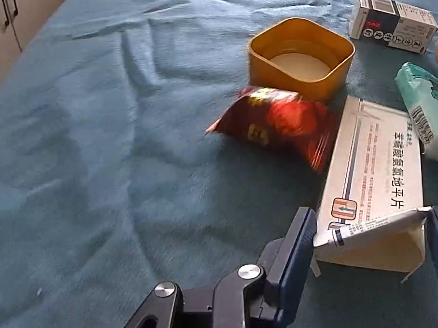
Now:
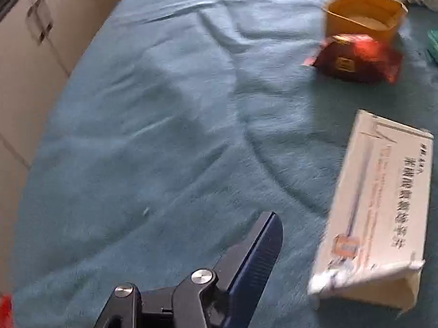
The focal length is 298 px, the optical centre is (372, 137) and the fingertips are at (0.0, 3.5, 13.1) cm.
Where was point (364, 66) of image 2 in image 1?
[279, 141]
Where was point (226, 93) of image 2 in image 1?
[120, 155]
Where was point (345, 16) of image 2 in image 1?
[270, 59]
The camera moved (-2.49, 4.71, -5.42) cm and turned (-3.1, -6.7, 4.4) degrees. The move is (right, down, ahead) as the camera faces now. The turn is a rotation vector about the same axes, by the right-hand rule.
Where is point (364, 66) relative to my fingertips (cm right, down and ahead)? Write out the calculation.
Same point in image 1: (279, 141)
Lens distortion: small
Corrected for the turn = (279, 141) rotated by (3.1, 6.7, -4.4) degrees = (316, 131)
Shift in y = 131 - 66 = 65 px
Pixels from centre = 131 - 137 = -6 px
Depth = (focal length × move down - pixels from centre × move ahead) / shift = (298 × 4.71 - (-6) × (-5.42)) / 65 = (1403.58 - 32.52) / 65 = 1371.06 / 65 = 21.1 cm
Right of the camera ≈ -0.6 cm
Down from the camera ≈ -5.2 cm
From the fingertips = (right, down, depth) - fingertips = (-0.6, -5.2, 21.1) - (0.0, 3.5, 13.1) = (-0.6, -8.7, 8.0) cm
If I closed now, would that point be between the fingertips? no
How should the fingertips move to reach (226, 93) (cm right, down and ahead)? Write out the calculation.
Same point in image 1: (120, 155)
Lens distortion: too large to triangulate
Depth by eye ≈ 20.3 cm
Right of the camera ≈ -10.9 cm
Down from the camera ≈ -3.3 cm
From the fingertips = (right, down, depth) - fingertips = (-10.9, -3.3, 20.3) - (0.0, 3.5, 13.1) = (-10.9, -6.8, 7.2) cm
If I closed now, would that point be between the fingertips? no
